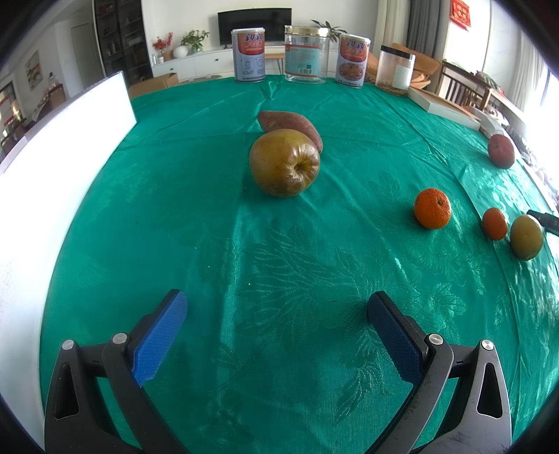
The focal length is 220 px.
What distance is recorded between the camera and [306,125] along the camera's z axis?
0.532 ft

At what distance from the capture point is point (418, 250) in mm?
128

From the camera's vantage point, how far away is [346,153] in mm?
193

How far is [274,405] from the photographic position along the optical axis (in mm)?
78

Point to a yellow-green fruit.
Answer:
[526, 236]

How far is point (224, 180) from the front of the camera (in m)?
0.17

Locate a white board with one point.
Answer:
(66, 140)

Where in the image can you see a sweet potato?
[289, 125]

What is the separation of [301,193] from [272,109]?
0.17 meters

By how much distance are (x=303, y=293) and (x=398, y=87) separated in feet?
1.63

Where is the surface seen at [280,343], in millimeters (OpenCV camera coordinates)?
(2, 56, 97)

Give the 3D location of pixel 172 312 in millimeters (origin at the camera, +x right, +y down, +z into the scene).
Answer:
(-50, 38, 89)

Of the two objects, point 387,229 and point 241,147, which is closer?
point 387,229

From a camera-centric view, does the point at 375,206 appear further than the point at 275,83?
No

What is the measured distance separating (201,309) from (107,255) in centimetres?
9.1

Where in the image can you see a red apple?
(501, 151)

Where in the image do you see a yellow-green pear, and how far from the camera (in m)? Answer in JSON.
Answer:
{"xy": [284, 162], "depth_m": 0.125}

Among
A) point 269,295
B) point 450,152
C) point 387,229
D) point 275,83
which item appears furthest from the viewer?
point 275,83

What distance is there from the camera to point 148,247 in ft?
0.42

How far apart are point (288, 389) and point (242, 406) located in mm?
24

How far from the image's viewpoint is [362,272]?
0.12 m

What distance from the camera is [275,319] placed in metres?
0.10
